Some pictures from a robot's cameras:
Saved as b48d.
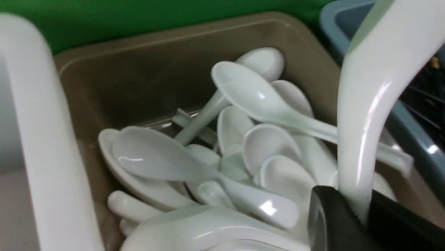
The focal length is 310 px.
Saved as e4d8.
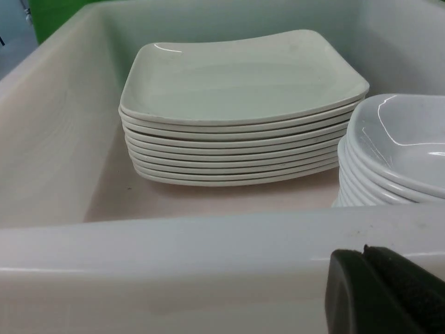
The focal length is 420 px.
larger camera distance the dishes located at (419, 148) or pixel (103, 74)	Pixel (103, 74).
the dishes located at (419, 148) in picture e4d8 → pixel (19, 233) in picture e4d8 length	24.4 cm.
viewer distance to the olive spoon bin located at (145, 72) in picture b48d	26.2 cm.
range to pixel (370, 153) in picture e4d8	26.1 cm.
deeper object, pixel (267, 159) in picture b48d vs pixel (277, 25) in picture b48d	Pixel (277, 25) in picture b48d.
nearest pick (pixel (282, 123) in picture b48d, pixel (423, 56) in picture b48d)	Pixel (423, 56) in picture b48d.
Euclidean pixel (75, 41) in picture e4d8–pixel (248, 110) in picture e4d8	19.7 cm.
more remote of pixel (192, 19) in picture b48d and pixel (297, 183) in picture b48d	Pixel (192, 19) in picture b48d.
